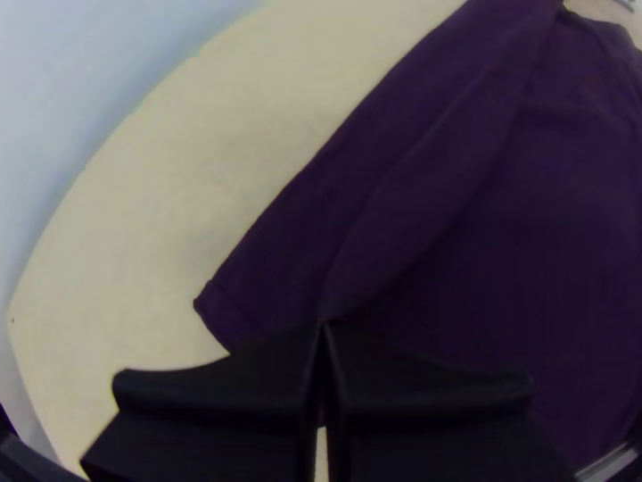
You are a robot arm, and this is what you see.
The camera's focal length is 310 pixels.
So how far away from us is the shirt at [573, 250] in this picture?
A. 7 centimetres
B. 14 centimetres

B.

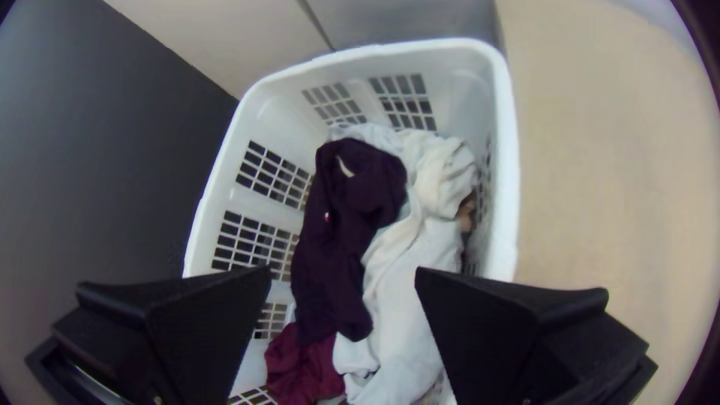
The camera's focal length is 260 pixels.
So how far away from us is the white basket at [511, 172] in this picture?
A. 32 centimetres
B. 17 centimetres
C. 9 centimetres

B.

